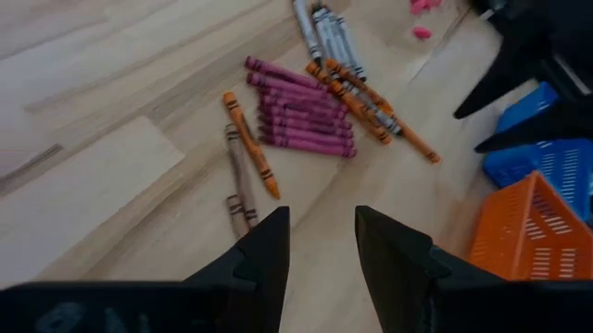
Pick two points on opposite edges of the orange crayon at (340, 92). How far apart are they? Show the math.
Actual size ≈ 11.2 cm
Opposite edges: (311, 63), (390, 142)
Size in the image = sqrt((390 - 311)^2 + (142 - 63)^2) = 112 px
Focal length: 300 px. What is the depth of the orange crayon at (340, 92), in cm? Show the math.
Depth = focal length * actual size / size in the image = 300 * 11.2 / 112 = 30.0 cm
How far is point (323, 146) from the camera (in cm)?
26.2
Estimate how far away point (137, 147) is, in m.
0.199
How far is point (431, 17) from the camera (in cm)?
42.5
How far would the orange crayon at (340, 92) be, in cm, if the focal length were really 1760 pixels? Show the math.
Depth = focal length * actual size / size in the image = 1760 * 11.2 / 112 = 176.0 cm
